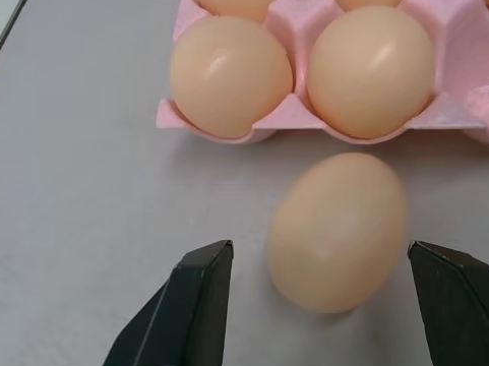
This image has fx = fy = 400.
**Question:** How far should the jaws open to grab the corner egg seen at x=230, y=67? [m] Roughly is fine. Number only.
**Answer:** 0.04

